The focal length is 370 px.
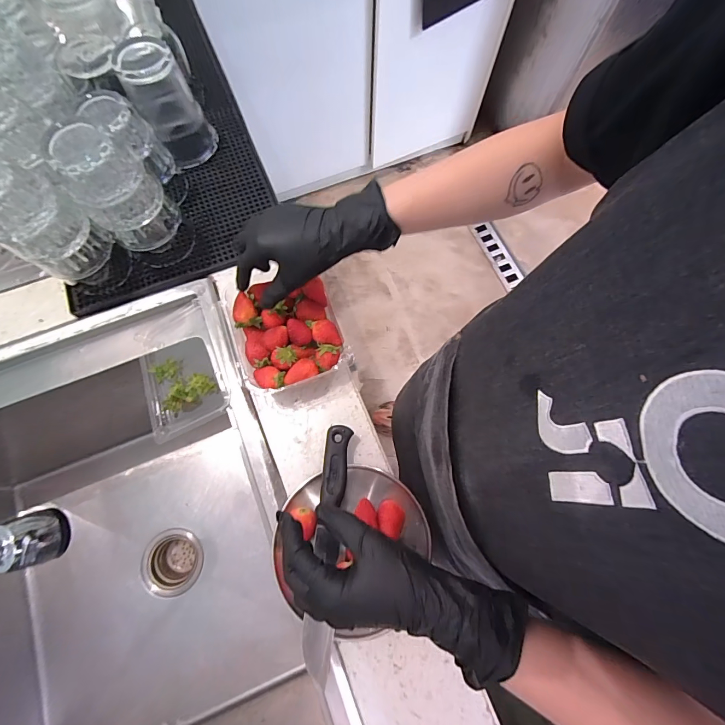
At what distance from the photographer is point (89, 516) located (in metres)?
0.66

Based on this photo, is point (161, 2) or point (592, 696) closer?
point (592, 696)

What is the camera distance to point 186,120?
0.54 meters

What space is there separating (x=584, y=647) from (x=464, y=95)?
1.49 m

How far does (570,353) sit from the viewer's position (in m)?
0.23

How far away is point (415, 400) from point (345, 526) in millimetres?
269

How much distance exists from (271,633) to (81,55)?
2.947 feet

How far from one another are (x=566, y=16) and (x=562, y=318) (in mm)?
1301

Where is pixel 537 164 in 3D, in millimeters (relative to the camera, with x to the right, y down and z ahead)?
(149, -168, 314)

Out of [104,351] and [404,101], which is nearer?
[104,351]

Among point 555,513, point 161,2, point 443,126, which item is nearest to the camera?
point 555,513

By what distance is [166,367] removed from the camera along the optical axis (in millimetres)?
441

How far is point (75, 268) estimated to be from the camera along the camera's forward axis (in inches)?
16.83

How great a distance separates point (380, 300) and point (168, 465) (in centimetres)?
86.0

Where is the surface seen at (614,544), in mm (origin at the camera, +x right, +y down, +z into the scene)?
(132, 95, 193)

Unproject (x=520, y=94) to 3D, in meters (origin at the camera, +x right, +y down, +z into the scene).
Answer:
(0.531, -0.903, 1.245)

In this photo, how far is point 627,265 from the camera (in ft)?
0.63

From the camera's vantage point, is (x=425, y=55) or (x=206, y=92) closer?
(x=206, y=92)

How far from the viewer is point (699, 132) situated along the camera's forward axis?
0.16 meters

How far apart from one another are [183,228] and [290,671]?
702 millimetres

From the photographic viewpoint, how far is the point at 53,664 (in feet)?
1.97

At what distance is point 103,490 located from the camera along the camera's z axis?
680mm

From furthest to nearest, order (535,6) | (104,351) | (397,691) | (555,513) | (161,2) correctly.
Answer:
(535,6) > (161,2) > (104,351) > (397,691) > (555,513)
